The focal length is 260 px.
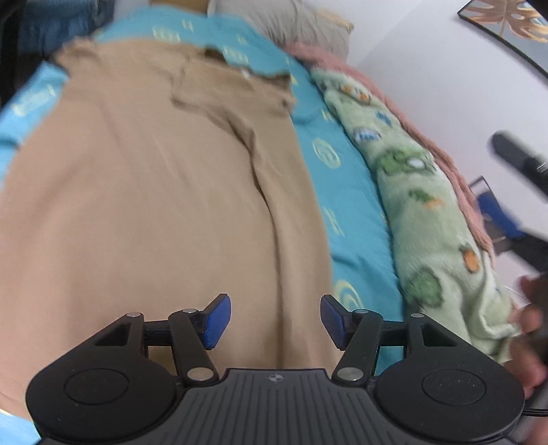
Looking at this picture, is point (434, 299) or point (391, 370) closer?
point (391, 370)

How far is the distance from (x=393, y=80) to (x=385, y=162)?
2.449ft

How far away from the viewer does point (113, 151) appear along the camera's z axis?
0.630ft

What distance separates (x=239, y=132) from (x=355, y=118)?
1.507ft

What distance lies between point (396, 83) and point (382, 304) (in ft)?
3.507

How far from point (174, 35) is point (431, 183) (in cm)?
67.4

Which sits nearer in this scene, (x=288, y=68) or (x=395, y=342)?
(x=395, y=342)

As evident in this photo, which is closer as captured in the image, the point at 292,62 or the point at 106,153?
the point at 106,153

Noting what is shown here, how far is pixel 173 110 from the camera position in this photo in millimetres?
260

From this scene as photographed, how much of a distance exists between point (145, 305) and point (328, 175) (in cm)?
40.5

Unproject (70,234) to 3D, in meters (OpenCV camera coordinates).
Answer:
(-0.154, -0.003, 0.144)

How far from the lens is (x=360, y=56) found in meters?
1.088

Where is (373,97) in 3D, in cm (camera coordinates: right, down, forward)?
(31.6, -45.9, 69.5)

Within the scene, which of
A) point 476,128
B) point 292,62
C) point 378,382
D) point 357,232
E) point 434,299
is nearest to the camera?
point 378,382

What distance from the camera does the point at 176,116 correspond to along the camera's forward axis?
0.842ft

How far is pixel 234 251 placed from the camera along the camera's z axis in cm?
22.7

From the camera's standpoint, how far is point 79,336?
0.120 metres

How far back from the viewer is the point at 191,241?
0.207 meters

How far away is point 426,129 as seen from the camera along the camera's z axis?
31.75 inches

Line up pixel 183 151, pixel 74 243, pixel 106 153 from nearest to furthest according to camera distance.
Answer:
pixel 74 243 → pixel 106 153 → pixel 183 151

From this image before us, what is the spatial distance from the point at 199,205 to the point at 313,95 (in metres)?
0.639

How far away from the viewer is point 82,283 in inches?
5.42

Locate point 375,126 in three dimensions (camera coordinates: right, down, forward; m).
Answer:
(0.278, -0.315, 0.632)
